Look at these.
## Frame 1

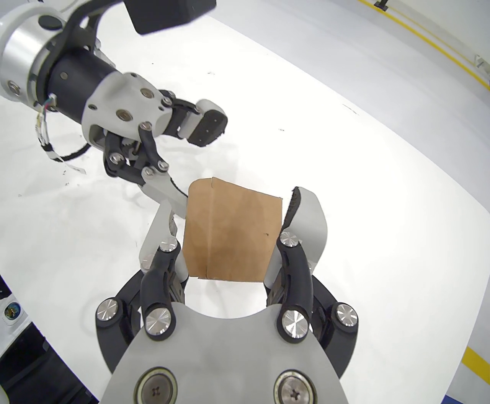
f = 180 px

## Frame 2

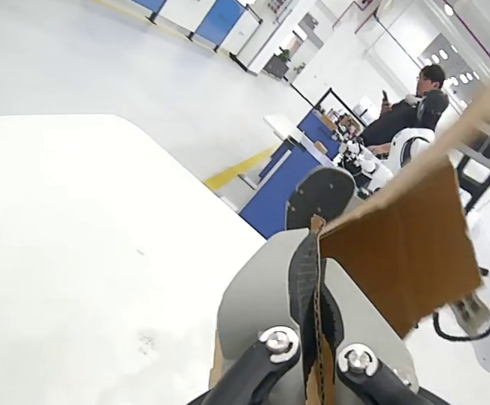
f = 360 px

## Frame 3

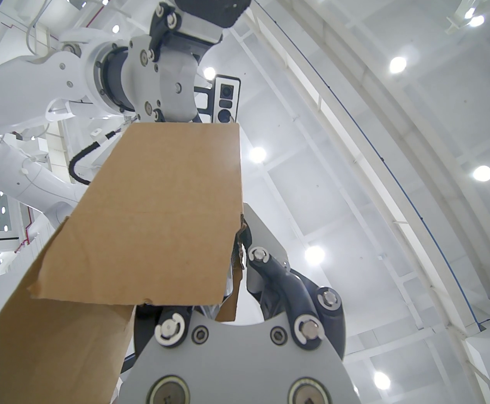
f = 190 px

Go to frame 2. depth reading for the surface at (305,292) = 4.3 inches.
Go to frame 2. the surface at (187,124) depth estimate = 128.2 inches.
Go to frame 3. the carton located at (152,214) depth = 3.2 inches.
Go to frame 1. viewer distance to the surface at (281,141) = 12.1 inches.
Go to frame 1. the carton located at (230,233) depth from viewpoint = 6.0 inches.
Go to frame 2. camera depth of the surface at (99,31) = 139.8 inches.
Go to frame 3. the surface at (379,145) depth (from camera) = 163.7 inches.
